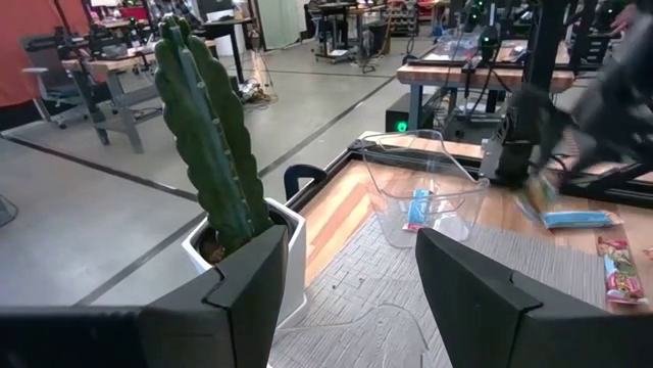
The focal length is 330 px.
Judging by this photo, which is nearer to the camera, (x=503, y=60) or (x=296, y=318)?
(x=296, y=318)

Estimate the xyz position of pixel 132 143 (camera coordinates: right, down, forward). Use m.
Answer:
(-1.890, -0.417, 3.153)

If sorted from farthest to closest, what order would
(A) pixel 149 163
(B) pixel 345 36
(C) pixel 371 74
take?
(B) pixel 345 36, (C) pixel 371 74, (A) pixel 149 163

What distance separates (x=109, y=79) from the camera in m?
3.050

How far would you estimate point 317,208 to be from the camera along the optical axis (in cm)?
69.8

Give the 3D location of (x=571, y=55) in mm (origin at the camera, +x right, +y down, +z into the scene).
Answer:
(1214, -655, 1633)

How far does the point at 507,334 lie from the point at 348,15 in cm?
638.5

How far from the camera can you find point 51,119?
146.16 inches

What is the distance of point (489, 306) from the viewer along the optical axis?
0.072m

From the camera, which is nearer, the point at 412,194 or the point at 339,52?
the point at 412,194

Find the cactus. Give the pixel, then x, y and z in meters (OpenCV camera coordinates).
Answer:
(204, 143), at (-0.115, -0.040, 0.306)

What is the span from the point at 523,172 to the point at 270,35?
592.9cm

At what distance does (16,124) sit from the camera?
3.704 metres

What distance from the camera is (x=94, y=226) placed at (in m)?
2.117

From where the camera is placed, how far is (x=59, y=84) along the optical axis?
3502mm

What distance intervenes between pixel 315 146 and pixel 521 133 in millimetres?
2494

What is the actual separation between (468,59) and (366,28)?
4.223m

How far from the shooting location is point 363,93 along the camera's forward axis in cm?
448.1
